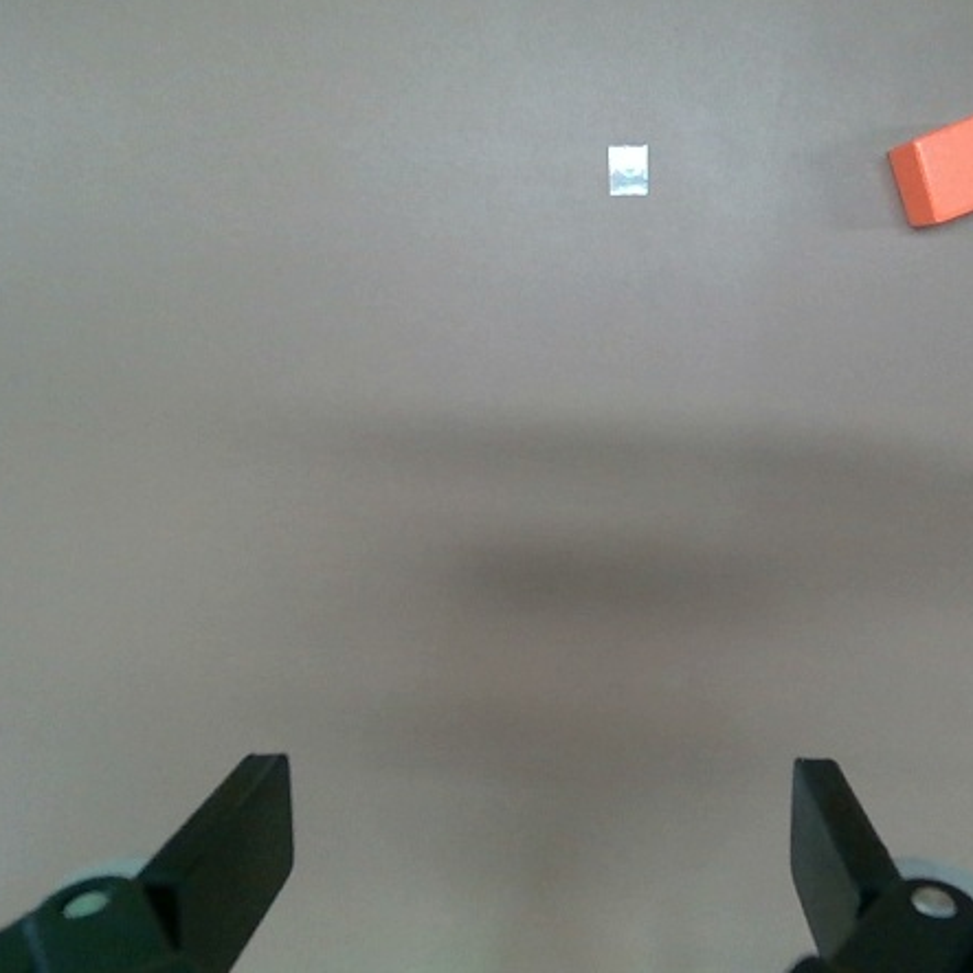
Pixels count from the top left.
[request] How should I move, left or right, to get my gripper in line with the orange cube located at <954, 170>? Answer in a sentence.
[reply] Relative to the gripper, the orange cube located at <954, 170> is on the right.
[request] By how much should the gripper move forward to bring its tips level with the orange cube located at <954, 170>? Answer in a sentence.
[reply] Measured along the approach axis, the fingertips are short of the orange cube located at <954, 170> by 13.3 in.
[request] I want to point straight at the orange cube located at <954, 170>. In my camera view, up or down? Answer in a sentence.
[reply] In the wrist camera image, pointing straight at the orange cube located at <954, 170> requires the gripper to move up.
